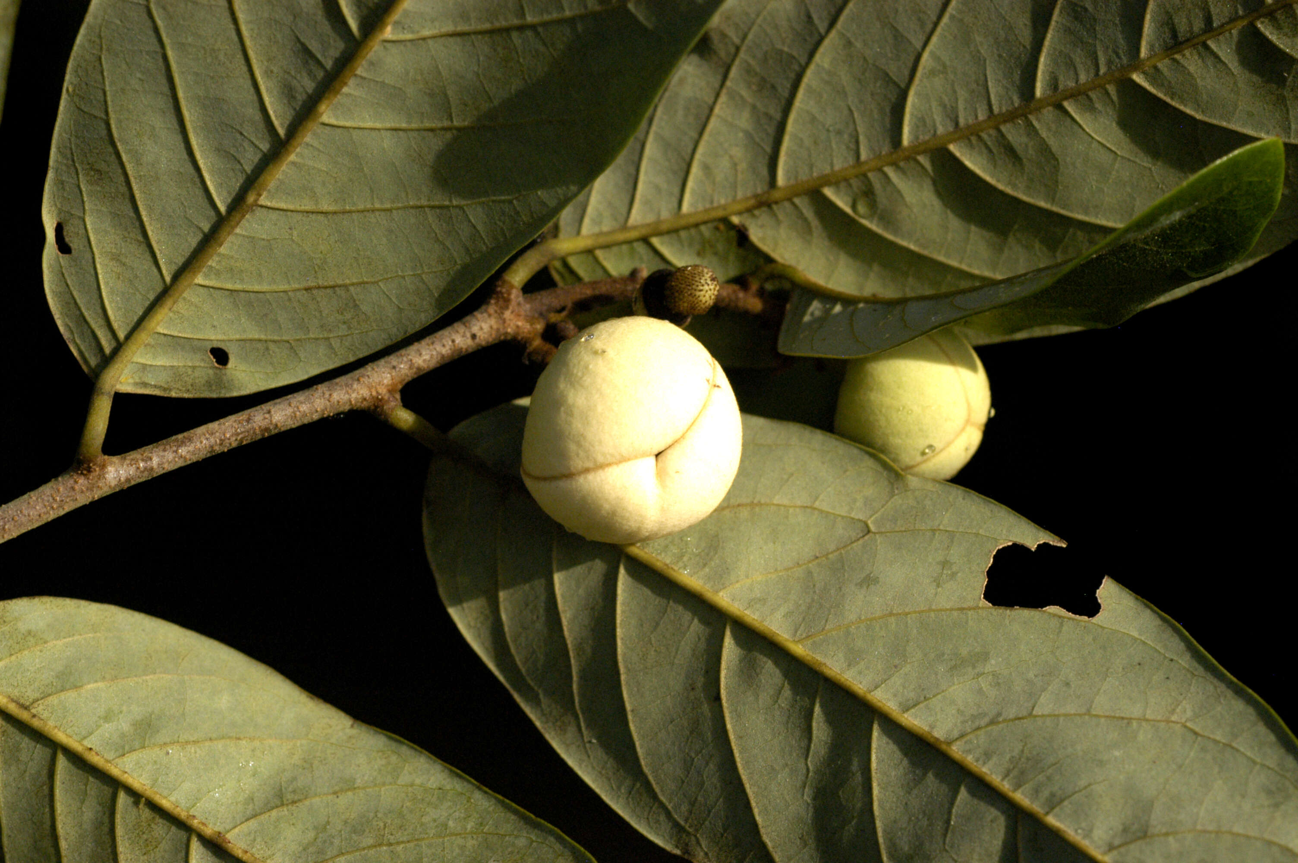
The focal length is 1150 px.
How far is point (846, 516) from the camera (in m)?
0.14
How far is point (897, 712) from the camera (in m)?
0.14
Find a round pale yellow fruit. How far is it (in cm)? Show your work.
Position in the image: (631, 431)
Opposite edges: (582, 535), (680, 330)
Span in pixels = sqrt((680 - 582)^2 + (535 - 330)^2) = 227 px
Actual span: about 2.5 cm
Depth = focal length * actual span / span in pixels = 1150 * 2.5 / 227 = 12.7 cm
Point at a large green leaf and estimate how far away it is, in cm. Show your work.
Position in the image: (1076, 283)
Opposite edges: (780, 349), (1275, 205)
Span in pixels = sqrt((1275 - 780)^2 + (349 - 205)^2) = 516 px
Actual span: about 5.6 cm
Depth = focal length * actual span / span in pixels = 1150 * 5.6 / 516 = 12.5 cm
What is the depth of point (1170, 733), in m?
0.14
